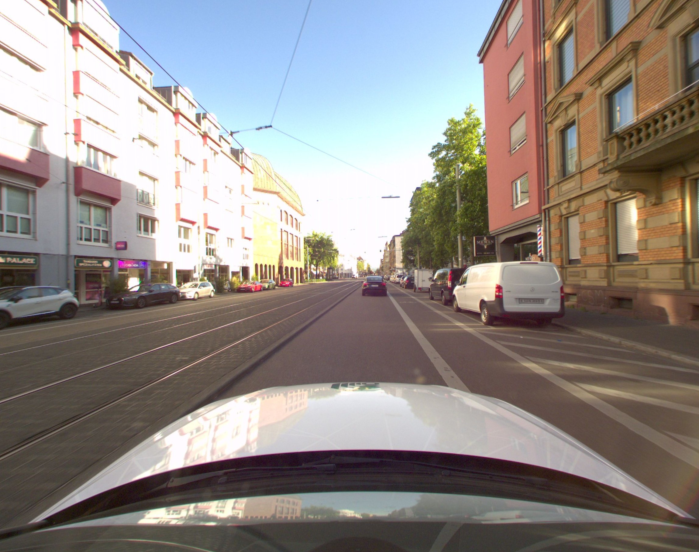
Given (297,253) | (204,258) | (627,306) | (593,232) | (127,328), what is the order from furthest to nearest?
(297,253) > (204,258) > (593,232) > (627,306) > (127,328)

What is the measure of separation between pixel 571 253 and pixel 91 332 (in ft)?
56.9

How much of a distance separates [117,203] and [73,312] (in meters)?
8.50

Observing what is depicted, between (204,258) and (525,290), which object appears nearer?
(525,290)

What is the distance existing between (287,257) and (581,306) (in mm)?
51477

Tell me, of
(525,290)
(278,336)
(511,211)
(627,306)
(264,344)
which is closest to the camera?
(264,344)

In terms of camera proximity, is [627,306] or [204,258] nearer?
[627,306]

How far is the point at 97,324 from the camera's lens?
11331 millimetres

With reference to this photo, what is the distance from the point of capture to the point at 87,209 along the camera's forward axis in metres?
17.9

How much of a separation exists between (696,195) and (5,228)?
84.0 ft

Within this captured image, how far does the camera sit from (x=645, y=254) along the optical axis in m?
8.57

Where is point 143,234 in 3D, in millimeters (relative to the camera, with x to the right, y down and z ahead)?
(-15376, -3025, 22027)

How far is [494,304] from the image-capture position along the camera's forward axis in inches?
323

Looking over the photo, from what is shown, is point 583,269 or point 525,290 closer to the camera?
point 525,290

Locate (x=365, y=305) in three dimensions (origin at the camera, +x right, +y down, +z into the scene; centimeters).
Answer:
(81, 150, 1490)

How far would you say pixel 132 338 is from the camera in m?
7.44

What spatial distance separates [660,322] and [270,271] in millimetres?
45472

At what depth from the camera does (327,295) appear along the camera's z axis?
22.5 m

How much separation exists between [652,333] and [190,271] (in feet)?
99.1

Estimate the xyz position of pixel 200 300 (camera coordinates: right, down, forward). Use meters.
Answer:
(-12.21, 2.00, 24.25)

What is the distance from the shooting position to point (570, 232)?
12.3 meters

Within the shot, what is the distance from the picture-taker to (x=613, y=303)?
9.79 metres

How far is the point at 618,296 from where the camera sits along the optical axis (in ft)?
31.1
